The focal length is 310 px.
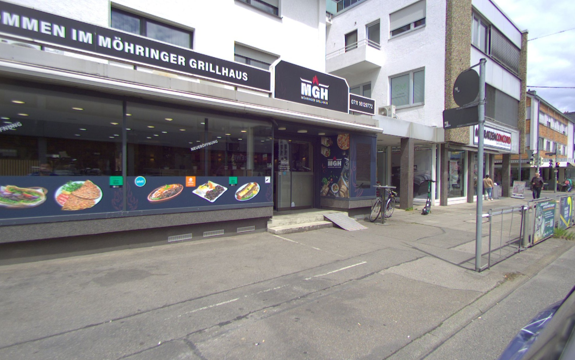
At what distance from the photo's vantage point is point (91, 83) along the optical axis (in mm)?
4674

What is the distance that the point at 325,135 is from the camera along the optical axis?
9.94 metres

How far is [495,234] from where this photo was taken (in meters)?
7.89

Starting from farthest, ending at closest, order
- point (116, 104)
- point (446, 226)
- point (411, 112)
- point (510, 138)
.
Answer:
1. point (510, 138)
2. point (411, 112)
3. point (446, 226)
4. point (116, 104)

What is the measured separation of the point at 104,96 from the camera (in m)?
5.11

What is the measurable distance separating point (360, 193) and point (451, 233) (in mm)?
2774

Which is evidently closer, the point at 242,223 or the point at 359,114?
the point at 242,223

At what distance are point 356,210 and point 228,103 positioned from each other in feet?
17.7

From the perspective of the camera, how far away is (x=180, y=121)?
770 cm

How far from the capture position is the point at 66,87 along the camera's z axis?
4792 millimetres

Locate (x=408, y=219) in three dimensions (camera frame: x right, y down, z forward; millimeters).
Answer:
(3958, 1228, 9999)

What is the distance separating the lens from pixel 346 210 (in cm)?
943

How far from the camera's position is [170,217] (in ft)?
19.2

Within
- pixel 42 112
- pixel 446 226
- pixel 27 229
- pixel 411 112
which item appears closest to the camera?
pixel 27 229

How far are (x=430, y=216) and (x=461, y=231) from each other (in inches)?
95.5

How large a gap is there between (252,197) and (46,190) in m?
3.75

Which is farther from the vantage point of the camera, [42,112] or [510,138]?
[510,138]

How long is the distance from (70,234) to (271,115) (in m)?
4.60

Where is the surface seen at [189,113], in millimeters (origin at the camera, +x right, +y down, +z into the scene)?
(-1961, -1268, 6077)

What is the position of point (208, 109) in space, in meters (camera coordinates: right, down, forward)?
(-1.64, -1.41, 6.30)

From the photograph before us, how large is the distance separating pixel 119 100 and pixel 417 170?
13.5 m

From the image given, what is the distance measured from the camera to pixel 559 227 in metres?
8.05

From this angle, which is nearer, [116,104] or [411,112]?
[116,104]
